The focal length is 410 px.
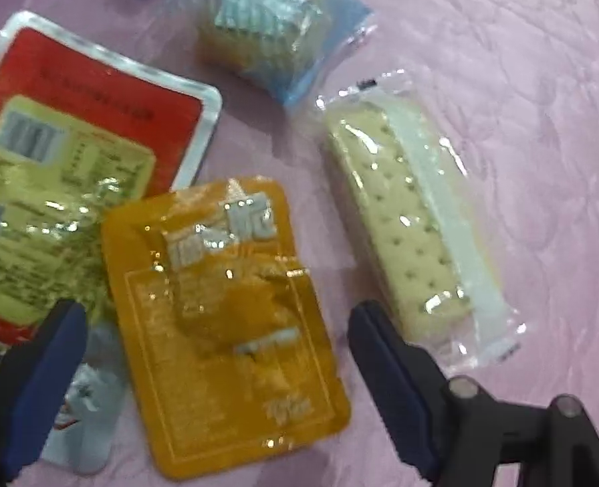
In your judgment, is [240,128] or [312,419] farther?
[240,128]

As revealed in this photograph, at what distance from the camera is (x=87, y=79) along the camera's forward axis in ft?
0.398

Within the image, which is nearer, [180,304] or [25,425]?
[25,425]

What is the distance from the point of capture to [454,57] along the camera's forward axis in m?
0.157

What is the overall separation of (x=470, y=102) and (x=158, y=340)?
0.480ft

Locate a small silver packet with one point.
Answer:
(81, 404)

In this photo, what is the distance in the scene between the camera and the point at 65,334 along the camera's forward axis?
9.2cm

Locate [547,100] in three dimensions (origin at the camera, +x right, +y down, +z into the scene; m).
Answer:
(0.124, -0.062, 0.164)

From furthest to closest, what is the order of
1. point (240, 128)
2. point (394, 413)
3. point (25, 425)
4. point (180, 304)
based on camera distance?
point (240, 128), point (180, 304), point (394, 413), point (25, 425)

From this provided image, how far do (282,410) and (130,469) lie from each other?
54mm

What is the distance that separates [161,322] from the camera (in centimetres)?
11.5

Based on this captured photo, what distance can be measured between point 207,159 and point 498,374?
5.16 inches

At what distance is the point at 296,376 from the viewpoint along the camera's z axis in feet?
0.390

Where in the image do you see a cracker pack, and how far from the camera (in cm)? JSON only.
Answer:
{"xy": [409, 210], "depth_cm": 13.0}

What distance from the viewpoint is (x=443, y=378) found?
0.089 meters

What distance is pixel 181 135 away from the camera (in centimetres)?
13.2

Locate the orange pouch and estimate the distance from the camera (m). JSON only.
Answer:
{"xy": [228, 317], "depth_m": 0.116}

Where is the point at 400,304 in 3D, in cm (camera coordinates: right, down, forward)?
(3.2, 1.9, 12.4)

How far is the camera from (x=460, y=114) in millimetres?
151

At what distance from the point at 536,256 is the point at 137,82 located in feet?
0.540
